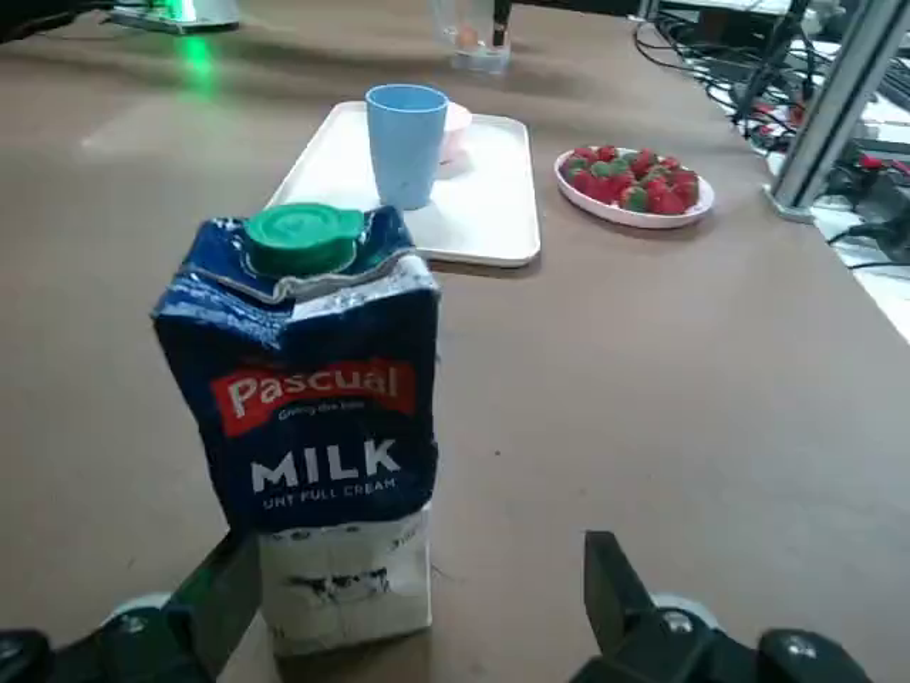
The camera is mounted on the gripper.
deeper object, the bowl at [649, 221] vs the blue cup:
bowl
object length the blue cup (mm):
123
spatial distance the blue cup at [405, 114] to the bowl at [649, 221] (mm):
273
